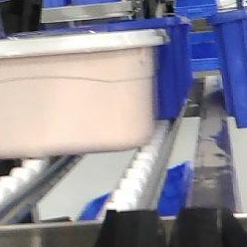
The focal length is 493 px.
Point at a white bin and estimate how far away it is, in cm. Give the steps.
Location: (45, 90)
Edge pixels: (36, 34), (46, 155)
Size in the image = √((46 - 36)² + (155 - 34)²) = 121 px
Actual size ≈ 14.7 cm
Depth = focal length × actual size / size in the image = 493 × 14.7 / 121 = 59.9 cm
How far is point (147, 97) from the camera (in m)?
0.613
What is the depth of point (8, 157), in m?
0.613
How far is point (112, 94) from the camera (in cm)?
57.9
